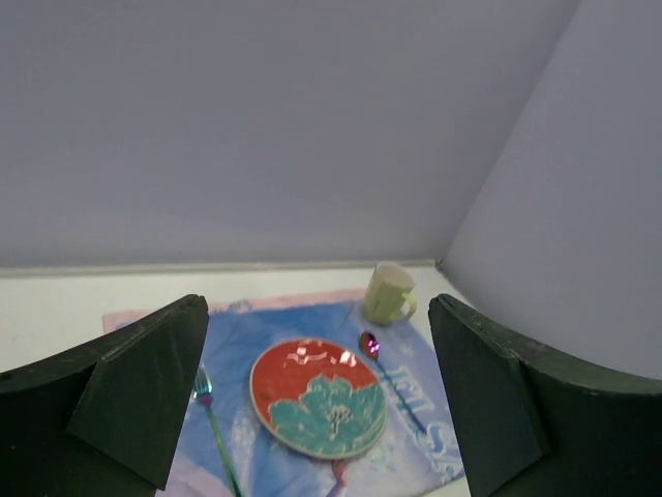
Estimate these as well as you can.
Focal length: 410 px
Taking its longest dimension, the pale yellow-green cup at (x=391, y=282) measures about 12.3 cm.
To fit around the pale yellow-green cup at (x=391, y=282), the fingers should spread 8.6 cm.
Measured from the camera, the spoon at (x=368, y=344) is 74.7 cm away.
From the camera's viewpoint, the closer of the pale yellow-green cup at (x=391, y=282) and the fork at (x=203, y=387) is the fork.
